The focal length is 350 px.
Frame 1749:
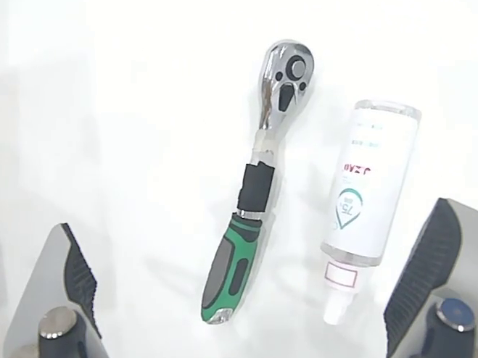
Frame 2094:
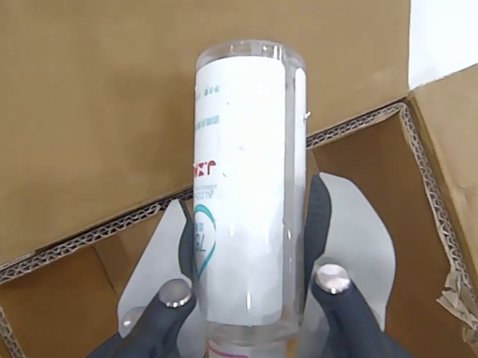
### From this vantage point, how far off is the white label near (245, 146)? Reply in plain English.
Roughly 102 millimeters.

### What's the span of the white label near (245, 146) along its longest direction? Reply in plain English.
Roughly 78 millimeters.

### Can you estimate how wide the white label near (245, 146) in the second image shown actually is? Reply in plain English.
The white label near (245, 146) in the second image shown: about 28 millimeters.

